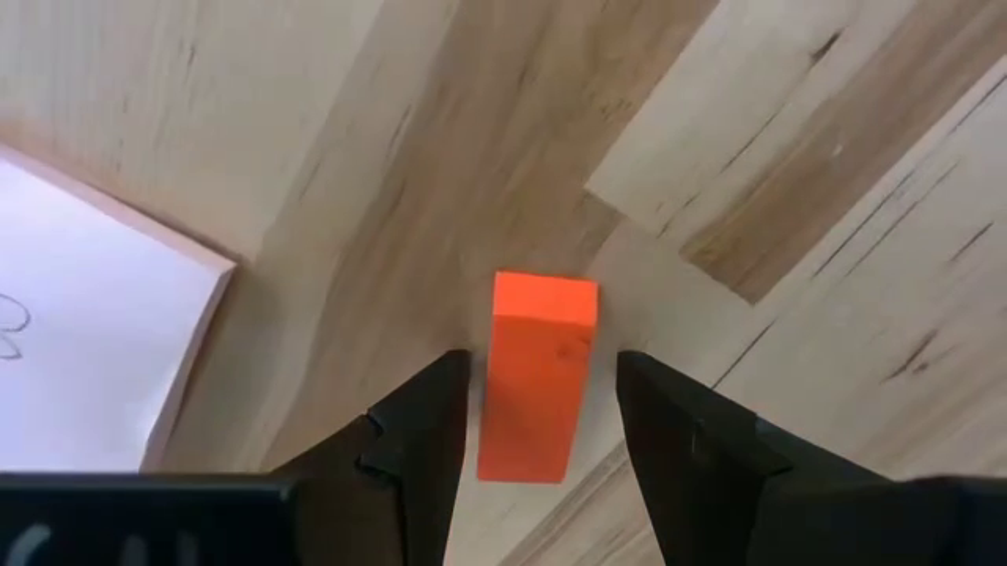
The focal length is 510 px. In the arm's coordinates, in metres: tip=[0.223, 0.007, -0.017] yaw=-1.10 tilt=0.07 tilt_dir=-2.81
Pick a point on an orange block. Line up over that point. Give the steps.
Orange block: at (537, 378)
Where the gripper would land: (553, 376)
Offset right in the image: about -0.004 m
Offset up in the image: about 0.005 m
Image right, in the arm's axes = (cos(yaw), sin(yaw)) = (cos(-1.10), sin(-1.10)) = (0.454, -0.891)
Image up, in the arm's axes = (-sin(yaw), cos(yaw)) = (0.891, 0.454)
Move = offset right * image right + offset up * image up = -0.004 * (0.454, -0.891) + 0.005 * (0.891, 0.454) = (0.003, 0.006) m
New position = tip + move = (0.223, 0.007) + (0.003, 0.006) = (0.226, 0.013) m
Length of the move = sqrt(0.003^2 + 0.006^2) = 0.007 m
Already lined up (within 0.02 m)? 0.007 < 0.02, so yes
